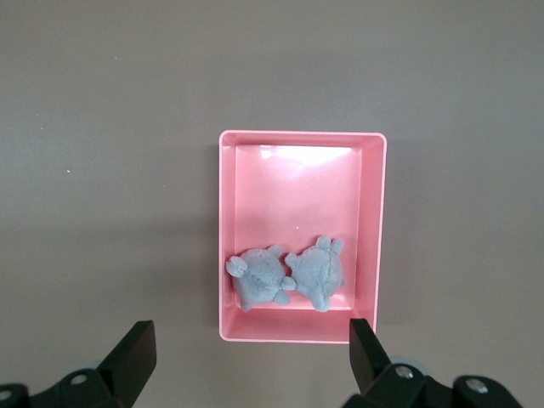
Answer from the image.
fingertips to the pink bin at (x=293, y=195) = 42.4 centimeters
